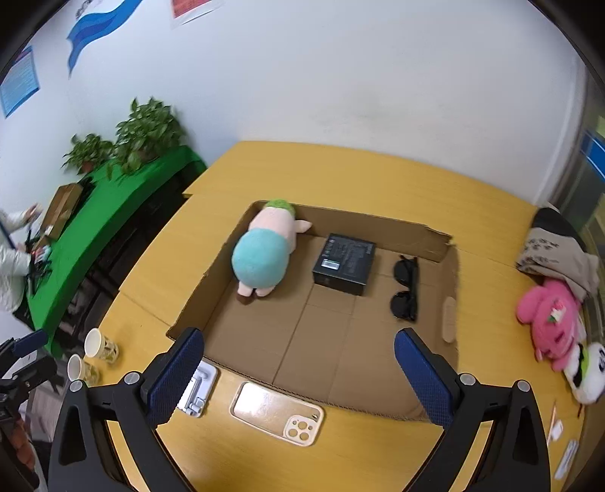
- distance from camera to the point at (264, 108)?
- 75.0 cm
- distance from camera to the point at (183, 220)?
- 61.6 cm
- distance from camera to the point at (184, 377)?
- 8.3 cm
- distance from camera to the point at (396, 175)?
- 64.8 cm
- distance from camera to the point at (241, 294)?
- 42.0 cm
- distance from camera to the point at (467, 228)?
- 49.8 cm
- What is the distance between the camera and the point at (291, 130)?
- 79.8 cm
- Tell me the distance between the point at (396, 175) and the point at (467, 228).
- 27.8 cm
